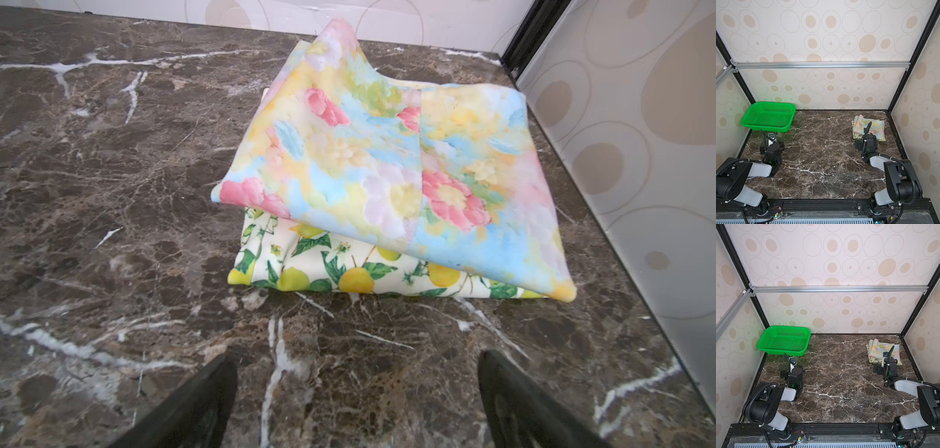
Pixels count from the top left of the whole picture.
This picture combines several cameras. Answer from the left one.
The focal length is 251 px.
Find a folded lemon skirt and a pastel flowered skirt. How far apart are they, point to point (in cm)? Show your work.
Folded lemon skirt: pixel (349, 271), depth ~ 15.6 cm
Pastel flowered skirt: pixel (387, 162), depth ~ 15.7 cm
Offset in the image plane ~ 6.8 cm
Depth offset = 15.7 - 15.6 = 0.1 cm
Distance = sqrt(offset in the image plane**2 + depth offset**2) = sqrt(6.8**2 + 0.1**2) = 6.8 cm
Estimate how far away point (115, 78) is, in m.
0.240
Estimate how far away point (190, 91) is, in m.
0.246
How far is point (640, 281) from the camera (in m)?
0.264
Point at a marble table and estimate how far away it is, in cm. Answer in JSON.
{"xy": [116, 194], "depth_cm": 18.6}
